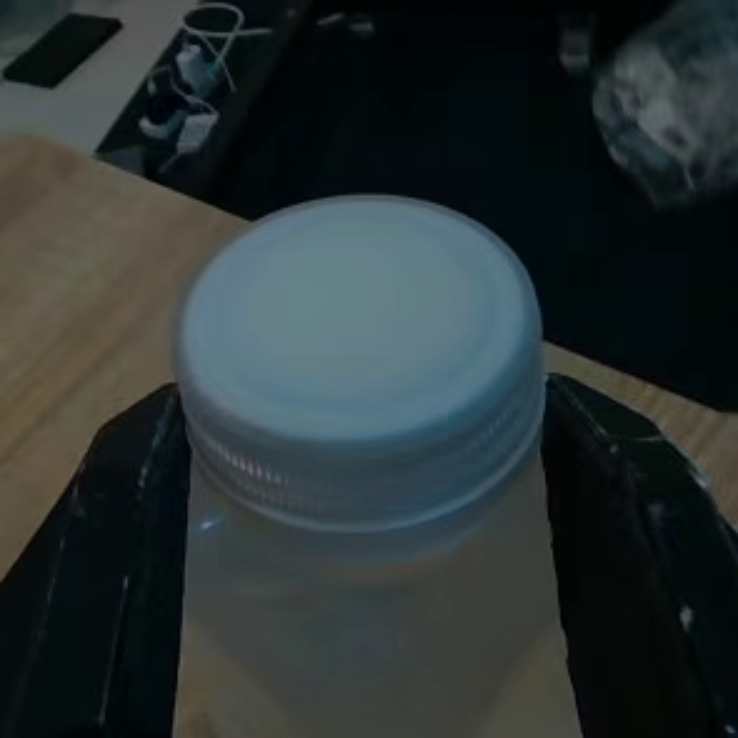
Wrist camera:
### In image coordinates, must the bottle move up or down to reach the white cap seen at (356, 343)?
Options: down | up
up

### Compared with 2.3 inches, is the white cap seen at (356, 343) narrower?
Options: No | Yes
Yes

